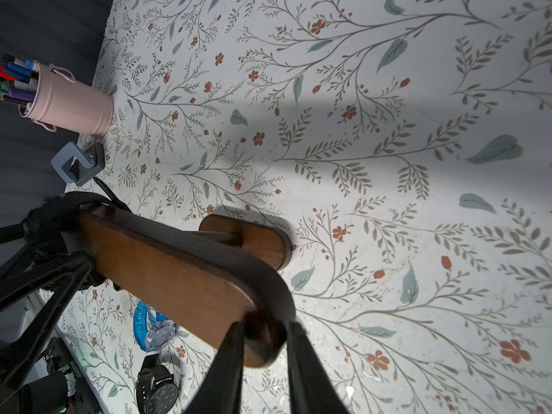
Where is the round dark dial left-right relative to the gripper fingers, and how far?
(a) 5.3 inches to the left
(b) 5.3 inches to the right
a
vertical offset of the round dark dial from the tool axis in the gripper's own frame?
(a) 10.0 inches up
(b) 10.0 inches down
b
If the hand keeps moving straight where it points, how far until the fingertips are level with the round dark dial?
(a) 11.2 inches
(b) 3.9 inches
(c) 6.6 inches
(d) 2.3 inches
b
